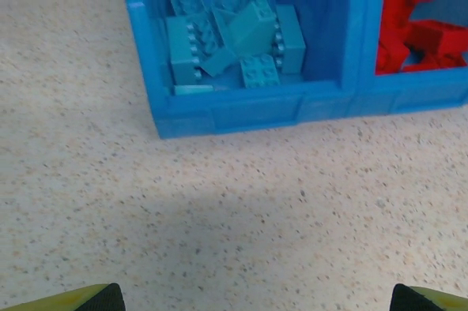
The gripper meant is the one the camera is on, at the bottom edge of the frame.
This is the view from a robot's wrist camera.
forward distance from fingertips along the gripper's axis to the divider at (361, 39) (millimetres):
171
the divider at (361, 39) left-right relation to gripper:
right
